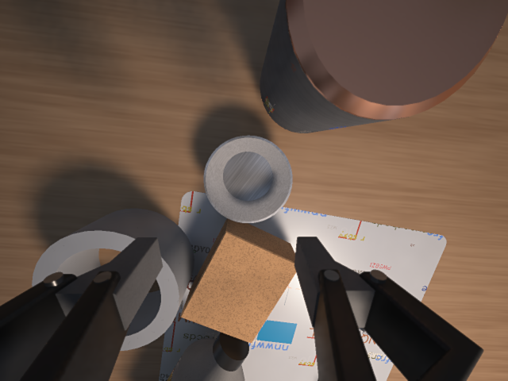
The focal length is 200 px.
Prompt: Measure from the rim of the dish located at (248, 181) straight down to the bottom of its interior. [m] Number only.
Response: 0.022

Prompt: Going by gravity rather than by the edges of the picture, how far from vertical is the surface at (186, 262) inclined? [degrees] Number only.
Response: 0

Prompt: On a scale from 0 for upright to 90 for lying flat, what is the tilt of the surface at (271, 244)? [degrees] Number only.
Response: 0

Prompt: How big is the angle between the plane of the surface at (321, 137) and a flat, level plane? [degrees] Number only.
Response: 0

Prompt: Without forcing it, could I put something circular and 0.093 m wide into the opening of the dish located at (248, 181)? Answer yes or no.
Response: no

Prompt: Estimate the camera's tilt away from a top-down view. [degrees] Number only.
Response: 13

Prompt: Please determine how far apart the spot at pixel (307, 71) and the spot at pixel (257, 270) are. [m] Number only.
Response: 0.140

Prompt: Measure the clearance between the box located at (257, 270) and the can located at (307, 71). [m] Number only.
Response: 0.090

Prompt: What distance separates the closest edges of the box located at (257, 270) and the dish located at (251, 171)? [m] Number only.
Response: 0.006

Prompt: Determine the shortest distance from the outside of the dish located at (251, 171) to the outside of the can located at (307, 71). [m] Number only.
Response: 0.016

